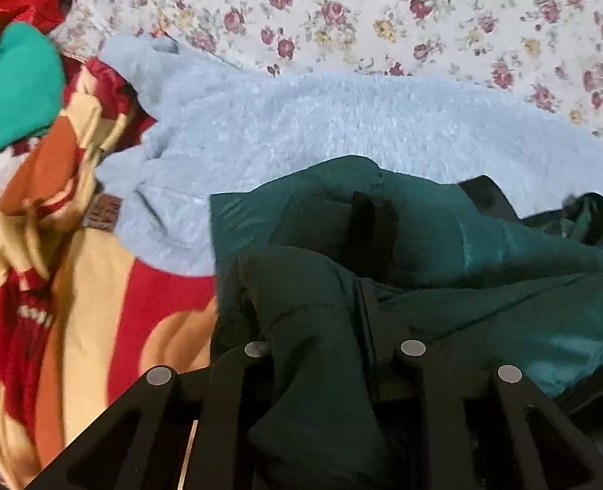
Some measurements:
Estimate the camera's range to the spot at (79, 290). Reply in plain English. -> Approximately 23.0 centimetres.
Which of the spot at (277, 63) or the spot at (153, 203) is the shorter distance from the camera? Reply in plain English. -> the spot at (153, 203)
Does the spot at (516, 120) appear closer to the camera than the spot at (594, 225) in this picture? -> no
How far from the camera would you say the spot at (550, 24) is? Reply in plain English. -> I'd say 21.0 centimetres.
What's the range from the camera to the spot at (508, 122)? Reply in plain English. -> 26.0 centimetres, roughly.
How distant is the spot at (508, 122) from the spot at (594, 225)? Reply in plain English. -> Roughly 14.1 centimetres.
